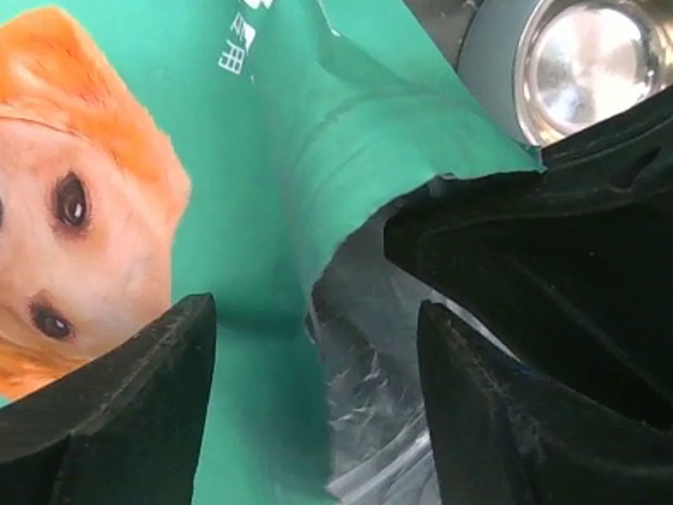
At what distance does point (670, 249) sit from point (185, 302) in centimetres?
9.0

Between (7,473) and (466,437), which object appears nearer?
(7,473)

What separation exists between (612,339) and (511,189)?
0.116 feet

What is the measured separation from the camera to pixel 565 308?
13.8cm

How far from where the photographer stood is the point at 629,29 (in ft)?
1.357

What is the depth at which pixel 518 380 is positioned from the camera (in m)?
0.096

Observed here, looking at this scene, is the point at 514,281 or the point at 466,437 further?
the point at 514,281

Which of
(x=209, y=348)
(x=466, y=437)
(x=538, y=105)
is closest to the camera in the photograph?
(x=466, y=437)

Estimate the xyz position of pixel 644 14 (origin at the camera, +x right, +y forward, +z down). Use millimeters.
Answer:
(187, 404, -145)

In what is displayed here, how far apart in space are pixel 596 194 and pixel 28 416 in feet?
0.299

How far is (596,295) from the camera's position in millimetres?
131

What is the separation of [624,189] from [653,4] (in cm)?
34.8

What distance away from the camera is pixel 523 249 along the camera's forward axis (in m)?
0.138

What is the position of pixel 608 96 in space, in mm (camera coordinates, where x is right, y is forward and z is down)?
(173, 424, -99)

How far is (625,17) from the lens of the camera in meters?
0.409

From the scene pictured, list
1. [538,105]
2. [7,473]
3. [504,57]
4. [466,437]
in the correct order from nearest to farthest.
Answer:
[7,473] < [466,437] < [504,57] < [538,105]

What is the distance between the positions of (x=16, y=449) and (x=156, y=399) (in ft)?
0.114

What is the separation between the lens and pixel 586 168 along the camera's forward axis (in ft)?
0.401

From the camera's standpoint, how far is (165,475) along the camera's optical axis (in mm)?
107

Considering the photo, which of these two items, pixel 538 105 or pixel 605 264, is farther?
pixel 538 105

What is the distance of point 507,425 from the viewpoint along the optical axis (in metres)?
0.082

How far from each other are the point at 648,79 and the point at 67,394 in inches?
16.86

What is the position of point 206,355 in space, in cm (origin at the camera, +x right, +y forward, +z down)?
(-2.8, 14.3, 2.2)
